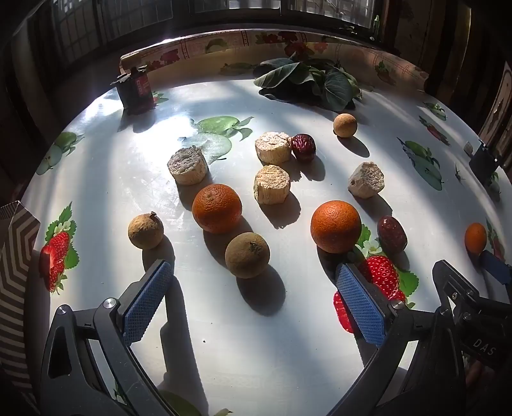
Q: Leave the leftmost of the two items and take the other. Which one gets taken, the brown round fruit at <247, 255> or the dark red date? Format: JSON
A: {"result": "the dark red date"}
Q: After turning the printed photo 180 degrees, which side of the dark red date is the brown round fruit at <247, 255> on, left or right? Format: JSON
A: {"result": "right"}
